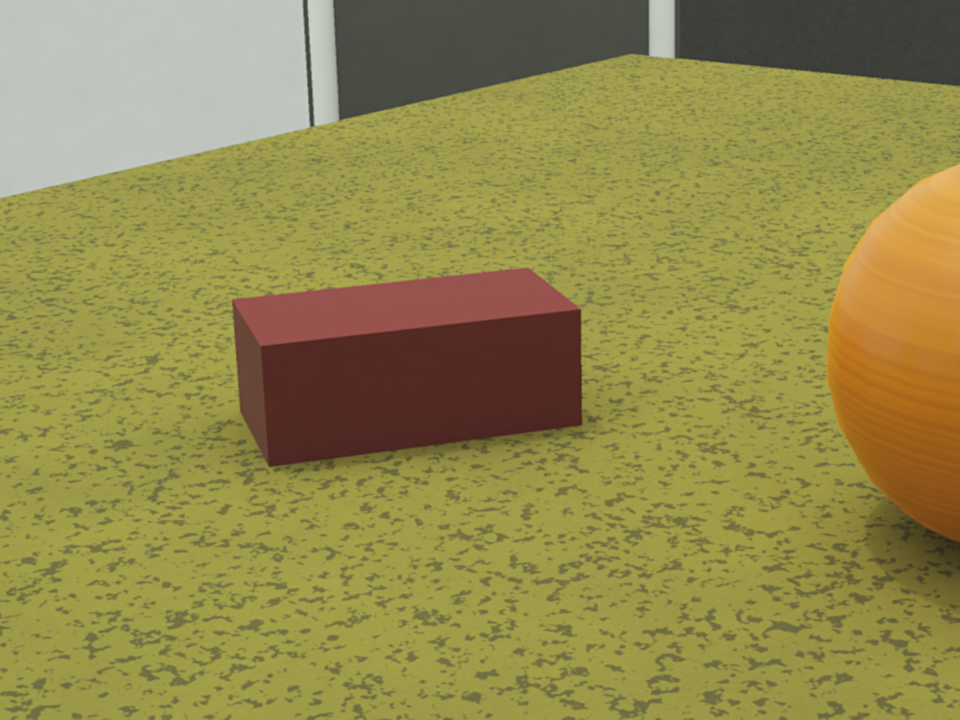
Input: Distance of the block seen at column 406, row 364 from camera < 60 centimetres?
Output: yes
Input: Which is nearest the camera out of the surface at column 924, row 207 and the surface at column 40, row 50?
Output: the surface at column 924, row 207
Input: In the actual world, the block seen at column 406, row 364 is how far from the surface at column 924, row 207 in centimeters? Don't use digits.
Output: eleven centimetres
